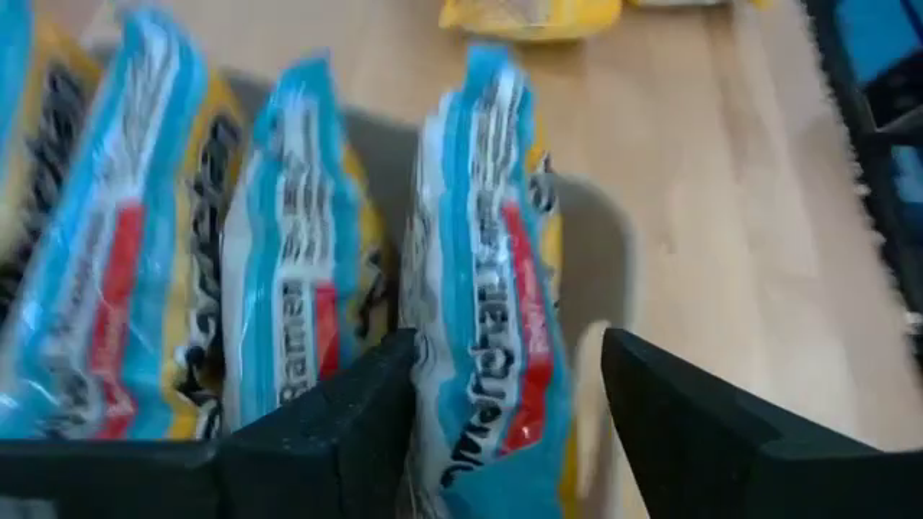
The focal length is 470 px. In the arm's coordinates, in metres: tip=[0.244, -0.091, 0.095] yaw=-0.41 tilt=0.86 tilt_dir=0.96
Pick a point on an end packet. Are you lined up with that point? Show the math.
End packet: pixel (483, 247)
Where the gripper would land if lowered vertically: (508, 345)
Offset right in the image ≈ -0.011 m
Offset up in the image ≈ 0.014 m
Image right, in the arm's axes = (cos(yaw), sin(yaw)) = (cos(-0.41), sin(-0.41)) = (0.917, -0.399)
Image up, in the arm's axes = (-sin(yaw), cos(yaw)) = (0.399, 0.917)
Move = offset right × image right + offset up × image up = -0.011 × (0.917, -0.399) + 0.014 × (0.399, 0.917) = (-0.005, 0.017) m
Target = tip + move = (0.244, -0.091) + (-0.005, 0.017) = (0.239, -0.074) m
Distance to move = √((-0.005)² + 0.017²) = 0.018 m
Lined up (within 0.02 m)? 0.018 < 0.02, so yes
